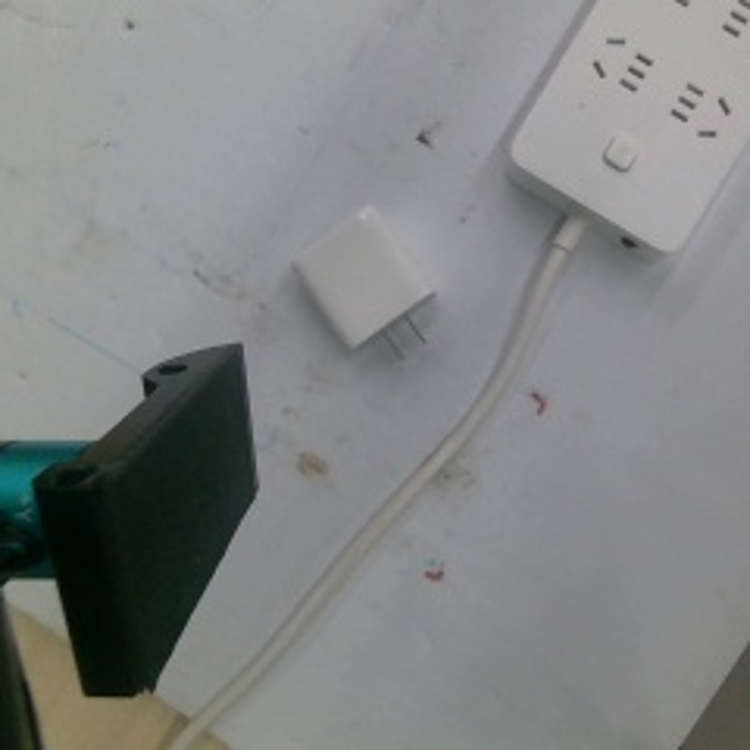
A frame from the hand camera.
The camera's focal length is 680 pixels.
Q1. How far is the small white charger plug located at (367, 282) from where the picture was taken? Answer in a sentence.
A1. The camera sees the small white charger plug located at (367, 282) at a depth of 30.2 centimeters.

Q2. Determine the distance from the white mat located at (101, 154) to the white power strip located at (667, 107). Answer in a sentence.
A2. Going straight from the white mat located at (101, 154) to the white power strip located at (667, 107) covers 26.8 centimeters.

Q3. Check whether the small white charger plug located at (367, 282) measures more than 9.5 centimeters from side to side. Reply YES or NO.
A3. NO

